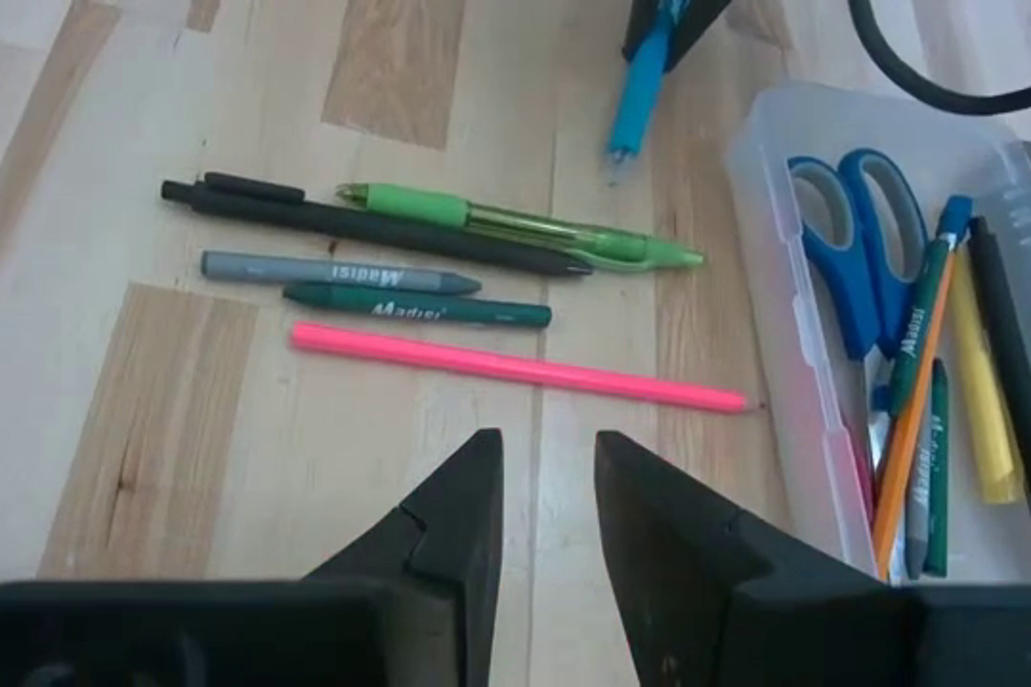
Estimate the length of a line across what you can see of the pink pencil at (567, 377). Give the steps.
Actual size ~ 16.9 cm
Edge pixels: (292, 333), (752, 408)
Size in the image = sqrt((752 - 292)**2 + (408 - 333)**2) = 466 px
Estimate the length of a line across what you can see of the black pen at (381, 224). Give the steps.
Actual size ~ 14.4 cm
Edge pixels: (164, 185), (584, 261)
Size in the image = sqrt((584 - 164)**2 + (261 - 185)**2) = 427 px
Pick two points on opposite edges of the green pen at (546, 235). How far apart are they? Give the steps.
Actual size ~ 13.8 cm
Edge pixels: (336, 192), (690, 265)
Size in the image = sqrt((690 - 336)**2 + (265 - 192)**2) = 361 px
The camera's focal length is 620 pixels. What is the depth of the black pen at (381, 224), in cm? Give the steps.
Depth = focal length * actual size / size in the image = 620 * 14.4 / 427 = 20.9 cm
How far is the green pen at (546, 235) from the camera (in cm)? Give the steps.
Depth = focal length * actual size / size in the image = 620 * 13.8 / 361 = 23.7 cm
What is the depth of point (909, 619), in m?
0.04
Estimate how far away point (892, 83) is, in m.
0.33
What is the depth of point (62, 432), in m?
0.17
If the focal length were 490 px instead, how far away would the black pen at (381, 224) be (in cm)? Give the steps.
Depth = focal length * actual size / size in the image = 490 * 14.4 / 427 = 16.5 cm
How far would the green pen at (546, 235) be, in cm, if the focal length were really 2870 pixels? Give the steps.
Depth = focal length * actual size / size in the image = 2870 * 13.8 / 361 = 109.7 cm
